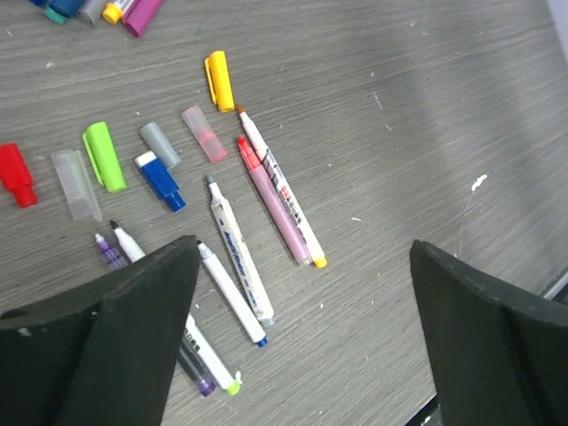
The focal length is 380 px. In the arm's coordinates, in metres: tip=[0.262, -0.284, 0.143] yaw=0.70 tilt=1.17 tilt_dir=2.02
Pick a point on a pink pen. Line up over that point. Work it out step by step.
Pink pen: at (258, 175)
Spot straight below the gripper: (216, 262)
Offset right in the picture ~ 0.025 m
Offset up in the picture ~ 0.062 m
Picture right, in the arm's axes = (cos(yaw), sin(yaw)) = (cos(0.70), sin(0.70)) = (0.765, 0.644)
Picture up, in the arm's axes = (-sin(yaw), cos(yaw)) = (-0.644, 0.765)
Move = offset right * picture right + offset up * picture up = 0.025 * (0.765, 0.644) + 0.062 * (-0.644, 0.765) = (-0.021, 0.064) m
Target = tip + move = (0.262, -0.284) + (-0.021, 0.064) = (0.241, -0.220) m
Distance to move = sqrt((-0.021)**2 + 0.064**2) = 0.067 m
Lined up before moving (within 0.02 m)? 0.067 >= 0.02, so no
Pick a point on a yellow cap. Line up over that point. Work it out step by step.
Yellow cap: at (215, 64)
Spot straight below the gripper: (216, 262)
Offset right in the picture ~ -0.012 m
Offset up in the picture ~ 0.137 m
Picture right, in the arm's axes = (cos(yaw), sin(yaw)) = (cos(0.70), sin(0.70)) = (0.765, 0.644)
Picture up, in the arm's axes = (-sin(yaw), cos(yaw)) = (-0.644, 0.765)
Move = offset right * picture right + offset up * picture up = -0.012 * (0.765, 0.644) + 0.137 * (-0.644, 0.765) = (-0.097, 0.097) m
Target = tip + move = (0.262, -0.284) + (-0.097, 0.097) = (0.165, -0.187) m
Distance to move = sqrt((-0.097)**2 + 0.097**2) = 0.137 m
Lined up before moving (within 0.02 m)? 0.137 >= 0.02, so no
